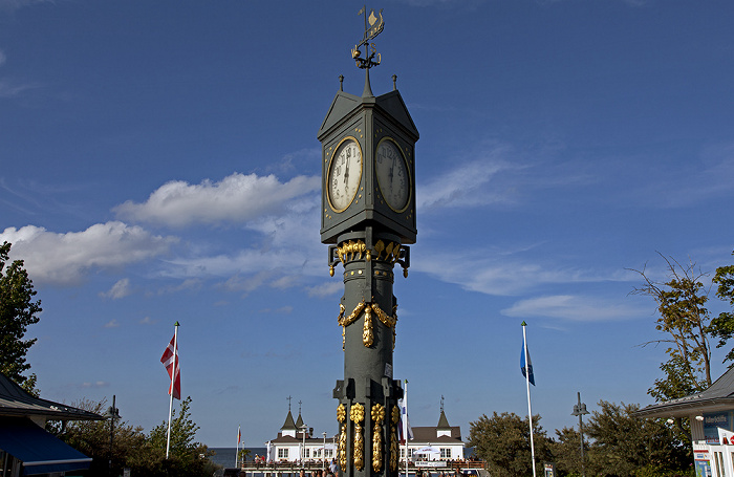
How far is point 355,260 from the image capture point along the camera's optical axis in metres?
16.1

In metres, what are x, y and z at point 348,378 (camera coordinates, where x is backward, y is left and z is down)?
(-15.21, 0.44, 3.36)

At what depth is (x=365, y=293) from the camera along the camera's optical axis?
1552 centimetres

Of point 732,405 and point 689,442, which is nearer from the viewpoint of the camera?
point 732,405

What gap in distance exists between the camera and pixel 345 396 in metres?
14.9

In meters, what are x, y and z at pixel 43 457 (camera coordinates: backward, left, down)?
(-17.22, 8.76, 5.93)

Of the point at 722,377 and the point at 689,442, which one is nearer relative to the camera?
the point at 722,377

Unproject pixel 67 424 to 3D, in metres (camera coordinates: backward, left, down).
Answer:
(-35.25, 16.59, 10.29)

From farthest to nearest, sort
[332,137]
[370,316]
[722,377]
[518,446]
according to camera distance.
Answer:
[518,446], [722,377], [332,137], [370,316]

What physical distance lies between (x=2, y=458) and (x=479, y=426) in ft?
133

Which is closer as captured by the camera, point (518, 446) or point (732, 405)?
point (732, 405)

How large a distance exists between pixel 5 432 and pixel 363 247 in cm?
1098

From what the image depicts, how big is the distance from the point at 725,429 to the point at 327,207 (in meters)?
13.7

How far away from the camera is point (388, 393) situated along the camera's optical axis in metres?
14.9

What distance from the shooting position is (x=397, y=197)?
17.2m

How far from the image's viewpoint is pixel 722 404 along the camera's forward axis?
18.1 metres

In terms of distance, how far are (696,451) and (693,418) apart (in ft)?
3.59

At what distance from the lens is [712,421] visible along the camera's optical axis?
20094mm

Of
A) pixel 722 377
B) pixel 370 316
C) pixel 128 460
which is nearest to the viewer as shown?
pixel 370 316

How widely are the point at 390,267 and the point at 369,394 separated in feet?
10.9

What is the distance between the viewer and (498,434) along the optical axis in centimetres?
4975

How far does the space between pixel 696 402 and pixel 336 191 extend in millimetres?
12339

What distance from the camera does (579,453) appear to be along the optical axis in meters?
37.9
